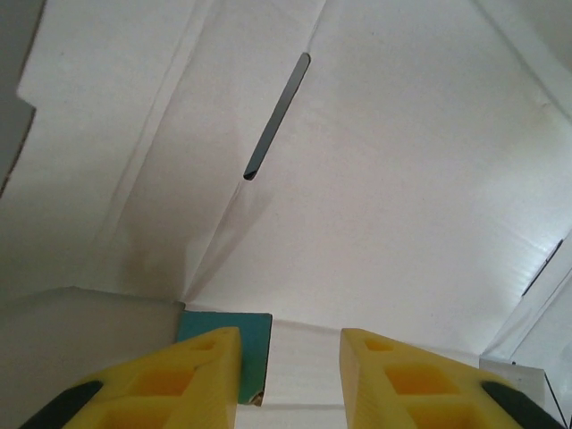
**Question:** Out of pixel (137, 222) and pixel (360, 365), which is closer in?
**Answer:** Pixel (360, 365).

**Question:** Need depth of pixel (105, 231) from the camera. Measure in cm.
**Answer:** ~11.4 cm.

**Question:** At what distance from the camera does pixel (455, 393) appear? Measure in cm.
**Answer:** ~6.2 cm.

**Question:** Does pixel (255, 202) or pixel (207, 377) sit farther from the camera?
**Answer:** Pixel (255, 202).

